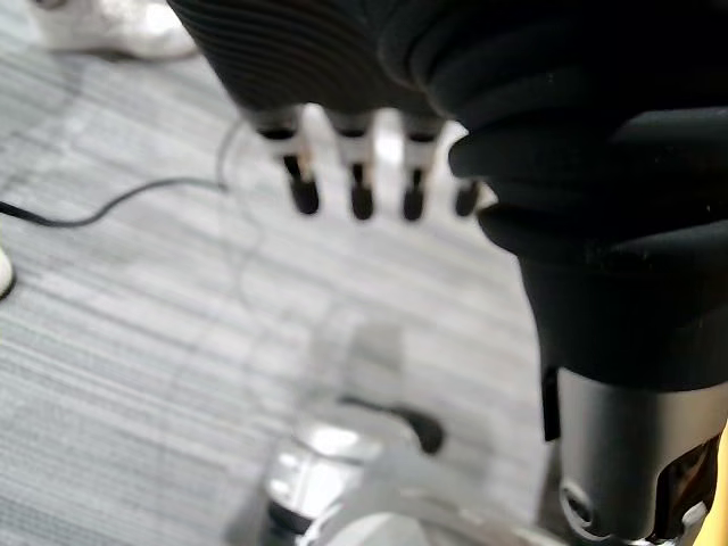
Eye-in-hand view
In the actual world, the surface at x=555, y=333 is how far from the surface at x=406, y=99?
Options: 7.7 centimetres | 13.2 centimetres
7.7 centimetres
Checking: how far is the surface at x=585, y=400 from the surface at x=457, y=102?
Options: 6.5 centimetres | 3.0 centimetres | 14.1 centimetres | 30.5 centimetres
6.5 centimetres
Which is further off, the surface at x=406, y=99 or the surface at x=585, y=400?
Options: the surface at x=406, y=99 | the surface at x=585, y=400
the surface at x=406, y=99
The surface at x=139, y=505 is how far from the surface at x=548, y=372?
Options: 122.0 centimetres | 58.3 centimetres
58.3 centimetres
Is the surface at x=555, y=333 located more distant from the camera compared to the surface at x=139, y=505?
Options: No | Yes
No
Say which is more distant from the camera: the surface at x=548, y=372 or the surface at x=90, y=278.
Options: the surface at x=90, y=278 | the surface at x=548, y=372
the surface at x=90, y=278
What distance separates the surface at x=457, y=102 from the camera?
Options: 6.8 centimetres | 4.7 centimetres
6.8 centimetres
